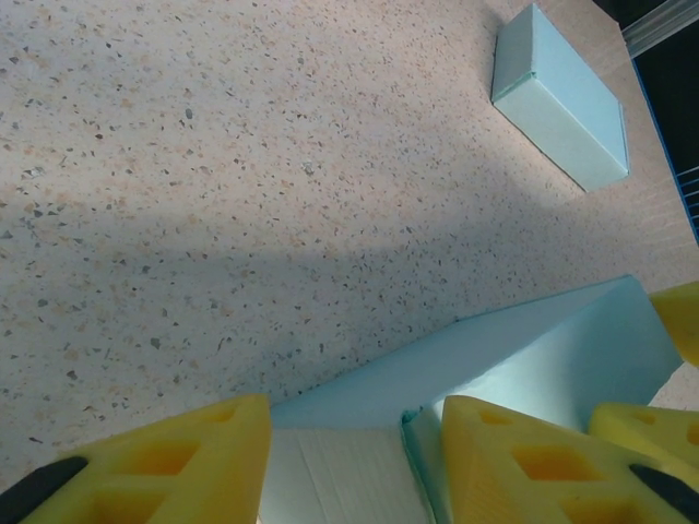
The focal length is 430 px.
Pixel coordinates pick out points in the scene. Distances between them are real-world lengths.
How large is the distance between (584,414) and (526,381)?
0.027 metres

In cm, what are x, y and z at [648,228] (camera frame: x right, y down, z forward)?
(36.0, -3.9, 50.7)

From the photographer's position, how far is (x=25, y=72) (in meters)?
0.161

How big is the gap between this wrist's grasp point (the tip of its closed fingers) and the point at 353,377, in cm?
9.3

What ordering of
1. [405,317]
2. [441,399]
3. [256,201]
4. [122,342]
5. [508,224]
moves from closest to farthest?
[441,399] → [122,342] → [256,201] → [405,317] → [508,224]

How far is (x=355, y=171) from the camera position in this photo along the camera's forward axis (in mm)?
247

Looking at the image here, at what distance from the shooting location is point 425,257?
26.1 centimetres

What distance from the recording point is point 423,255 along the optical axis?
26.0 centimetres

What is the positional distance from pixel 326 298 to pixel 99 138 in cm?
11.9

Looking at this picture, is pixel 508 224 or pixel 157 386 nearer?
pixel 157 386

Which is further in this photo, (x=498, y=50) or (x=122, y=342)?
(x=498, y=50)

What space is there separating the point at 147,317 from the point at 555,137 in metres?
0.366

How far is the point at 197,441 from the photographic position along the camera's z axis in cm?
7.0

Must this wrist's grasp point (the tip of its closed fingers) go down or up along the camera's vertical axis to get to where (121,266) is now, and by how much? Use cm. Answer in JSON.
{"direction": "up", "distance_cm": 3.2}

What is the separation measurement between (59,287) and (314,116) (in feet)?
0.507

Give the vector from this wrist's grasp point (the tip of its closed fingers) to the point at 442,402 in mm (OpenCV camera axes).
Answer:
(20, -2, 5)

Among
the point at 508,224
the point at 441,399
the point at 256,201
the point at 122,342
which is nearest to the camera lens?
the point at 441,399

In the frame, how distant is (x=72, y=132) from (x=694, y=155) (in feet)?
2.719

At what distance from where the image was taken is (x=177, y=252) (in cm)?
17.4

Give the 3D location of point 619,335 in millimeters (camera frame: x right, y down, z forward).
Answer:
(100, 28, 156)

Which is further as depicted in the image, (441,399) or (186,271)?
(186,271)

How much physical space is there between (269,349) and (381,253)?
0.088 m

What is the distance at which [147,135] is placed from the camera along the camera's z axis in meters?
0.181

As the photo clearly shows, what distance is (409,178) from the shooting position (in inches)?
10.77

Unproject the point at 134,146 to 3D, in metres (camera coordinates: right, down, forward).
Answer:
(-0.090, -0.048, 0.176)

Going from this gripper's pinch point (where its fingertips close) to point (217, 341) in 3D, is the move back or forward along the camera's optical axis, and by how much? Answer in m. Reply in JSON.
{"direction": "forward", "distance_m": 0.080}

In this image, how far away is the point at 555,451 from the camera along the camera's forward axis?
0.069 meters
